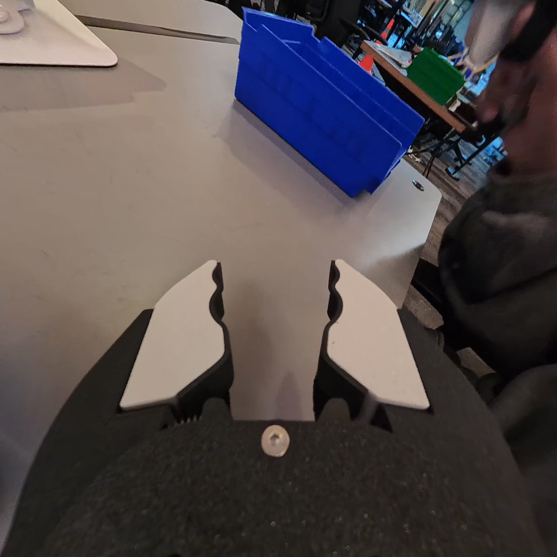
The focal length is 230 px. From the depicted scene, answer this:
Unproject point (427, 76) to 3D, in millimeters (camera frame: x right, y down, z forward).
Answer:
(801, -1087, 1259)

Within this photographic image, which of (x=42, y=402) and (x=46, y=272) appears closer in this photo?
(x=42, y=402)

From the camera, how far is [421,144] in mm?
3026

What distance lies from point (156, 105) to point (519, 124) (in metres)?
0.42

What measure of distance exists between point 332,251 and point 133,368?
26.5 centimetres

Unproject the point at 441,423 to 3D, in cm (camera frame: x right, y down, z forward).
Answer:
(3.9, 3.5, 5.6)

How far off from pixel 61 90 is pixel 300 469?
39.2cm

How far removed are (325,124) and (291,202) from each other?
0.435 ft

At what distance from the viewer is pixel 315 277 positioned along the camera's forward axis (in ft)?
0.87

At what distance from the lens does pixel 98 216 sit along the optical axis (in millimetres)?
198

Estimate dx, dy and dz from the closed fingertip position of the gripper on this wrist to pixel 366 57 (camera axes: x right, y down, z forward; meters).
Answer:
(1.278, -3.209, 3.257)

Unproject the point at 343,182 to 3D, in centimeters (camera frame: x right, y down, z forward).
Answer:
(10.5, -15.6, 37.8)

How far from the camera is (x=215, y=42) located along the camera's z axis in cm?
47.5

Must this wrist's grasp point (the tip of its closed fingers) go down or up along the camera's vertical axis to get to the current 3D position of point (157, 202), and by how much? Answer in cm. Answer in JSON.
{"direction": "up", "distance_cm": 6.5}

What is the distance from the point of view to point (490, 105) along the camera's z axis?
254 millimetres

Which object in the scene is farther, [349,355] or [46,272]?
[46,272]

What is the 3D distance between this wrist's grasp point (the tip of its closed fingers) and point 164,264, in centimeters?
11.3

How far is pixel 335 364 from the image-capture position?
0.227 ft

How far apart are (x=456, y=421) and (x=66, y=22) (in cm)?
54.5

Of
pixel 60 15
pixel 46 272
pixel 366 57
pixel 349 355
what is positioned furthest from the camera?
pixel 366 57

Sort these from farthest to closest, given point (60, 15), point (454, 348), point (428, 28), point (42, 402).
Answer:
point (428, 28)
point (454, 348)
point (60, 15)
point (42, 402)

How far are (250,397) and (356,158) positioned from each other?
0.34 meters

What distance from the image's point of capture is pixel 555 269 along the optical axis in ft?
0.94

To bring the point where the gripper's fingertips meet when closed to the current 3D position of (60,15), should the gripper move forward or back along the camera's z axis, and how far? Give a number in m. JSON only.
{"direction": "forward", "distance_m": 0.163}

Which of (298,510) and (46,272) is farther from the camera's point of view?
(46,272)

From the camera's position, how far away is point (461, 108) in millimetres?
1294

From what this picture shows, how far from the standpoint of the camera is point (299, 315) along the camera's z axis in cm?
23.1
